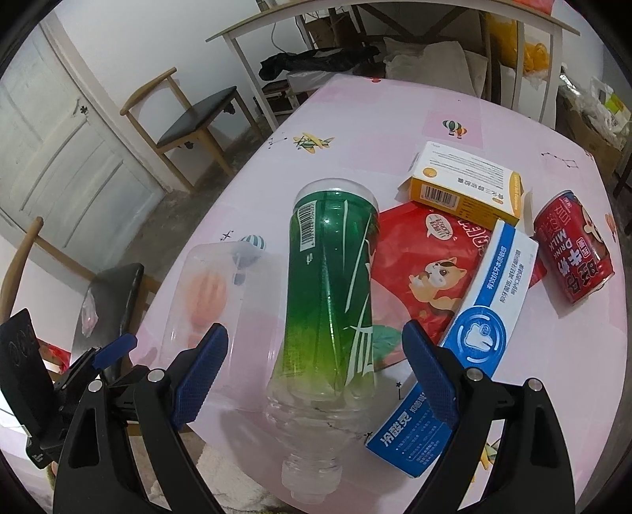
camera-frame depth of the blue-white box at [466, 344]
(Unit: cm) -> 12.9 centimeters.
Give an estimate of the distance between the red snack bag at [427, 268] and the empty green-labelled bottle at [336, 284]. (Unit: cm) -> 10.3 centimeters.
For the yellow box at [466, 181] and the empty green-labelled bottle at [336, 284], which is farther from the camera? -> The yellow box.
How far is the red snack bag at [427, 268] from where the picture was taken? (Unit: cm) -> 19.9 centimeters.
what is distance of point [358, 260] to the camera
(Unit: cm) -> 15.4 centimeters.
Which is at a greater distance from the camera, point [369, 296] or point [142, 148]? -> Point [142, 148].
